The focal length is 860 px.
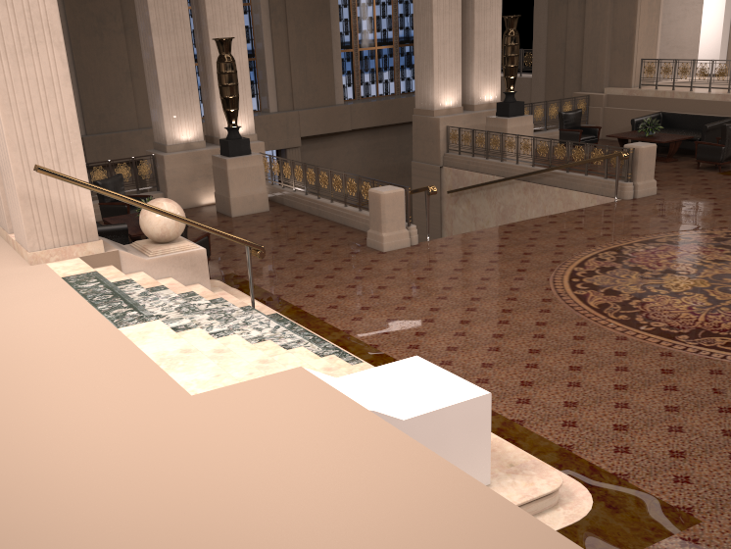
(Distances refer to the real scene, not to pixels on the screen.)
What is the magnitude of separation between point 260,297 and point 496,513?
6.87 metres

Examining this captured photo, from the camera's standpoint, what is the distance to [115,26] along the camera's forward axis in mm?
21294

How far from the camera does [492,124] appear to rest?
58.7ft

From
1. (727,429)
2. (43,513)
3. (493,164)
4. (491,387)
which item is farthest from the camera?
(493,164)

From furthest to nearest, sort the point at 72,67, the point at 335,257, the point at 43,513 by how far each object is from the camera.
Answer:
the point at 72,67
the point at 335,257
the point at 43,513

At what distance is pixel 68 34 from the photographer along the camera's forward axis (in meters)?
20.8

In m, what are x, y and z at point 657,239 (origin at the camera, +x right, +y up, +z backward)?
(3.94, 0.45, -11.97)

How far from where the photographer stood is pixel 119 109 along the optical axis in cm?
2170

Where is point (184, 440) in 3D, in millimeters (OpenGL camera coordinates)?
(-993, -906, -4637)

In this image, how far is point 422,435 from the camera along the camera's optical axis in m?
5.21

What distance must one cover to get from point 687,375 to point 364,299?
3.84 metres

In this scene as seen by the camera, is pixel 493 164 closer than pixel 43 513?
No

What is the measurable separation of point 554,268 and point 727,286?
201cm

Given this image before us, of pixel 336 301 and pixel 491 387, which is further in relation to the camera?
pixel 336 301

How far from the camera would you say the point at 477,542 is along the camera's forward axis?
3574 mm

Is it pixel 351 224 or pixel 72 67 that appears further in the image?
pixel 72 67

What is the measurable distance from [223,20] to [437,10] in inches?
180

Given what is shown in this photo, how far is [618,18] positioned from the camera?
800 inches

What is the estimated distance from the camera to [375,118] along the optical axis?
25.3 metres

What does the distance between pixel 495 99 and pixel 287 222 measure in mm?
7037

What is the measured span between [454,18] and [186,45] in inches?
225

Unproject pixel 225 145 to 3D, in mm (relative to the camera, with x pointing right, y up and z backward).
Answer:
(-2339, 2124, -14783)

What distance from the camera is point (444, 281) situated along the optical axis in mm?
10582
